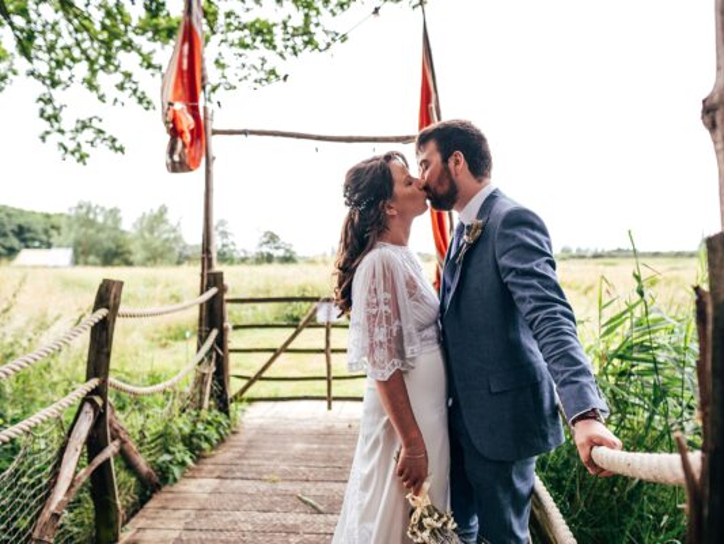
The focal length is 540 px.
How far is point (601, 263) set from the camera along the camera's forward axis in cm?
493

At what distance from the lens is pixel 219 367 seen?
468cm

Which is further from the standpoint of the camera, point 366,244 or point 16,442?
point 16,442

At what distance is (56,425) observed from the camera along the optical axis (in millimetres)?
2690

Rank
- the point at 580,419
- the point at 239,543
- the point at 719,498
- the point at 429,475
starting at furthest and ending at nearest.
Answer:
the point at 239,543 > the point at 429,475 > the point at 580,419 > the point at 719,498

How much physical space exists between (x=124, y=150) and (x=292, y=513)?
446cm

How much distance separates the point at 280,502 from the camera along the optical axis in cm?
320

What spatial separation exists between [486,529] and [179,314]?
37.3 feet

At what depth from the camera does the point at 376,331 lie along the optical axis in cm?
171

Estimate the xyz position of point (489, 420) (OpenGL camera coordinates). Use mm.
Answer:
(373, -434, -1570)

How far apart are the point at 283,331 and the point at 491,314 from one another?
12.0m

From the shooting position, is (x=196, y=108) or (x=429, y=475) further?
(x=196, y=108)

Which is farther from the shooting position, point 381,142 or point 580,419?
point 381,142

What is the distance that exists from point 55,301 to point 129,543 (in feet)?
28.6

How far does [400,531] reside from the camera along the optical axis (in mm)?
1761

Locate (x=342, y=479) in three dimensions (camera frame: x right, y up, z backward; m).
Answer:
(-0.12, -1.35, -3.54)

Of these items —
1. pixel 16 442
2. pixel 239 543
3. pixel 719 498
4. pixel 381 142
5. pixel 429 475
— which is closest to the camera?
pixel 719 498

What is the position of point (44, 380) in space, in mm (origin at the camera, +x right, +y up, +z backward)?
(-2819, -958, -4867)

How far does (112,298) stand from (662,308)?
2.86m

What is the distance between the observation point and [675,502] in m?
1.97

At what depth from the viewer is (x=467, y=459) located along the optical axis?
170 centimetres

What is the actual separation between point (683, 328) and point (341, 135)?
3058 millimetres

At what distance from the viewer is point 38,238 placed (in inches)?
1730
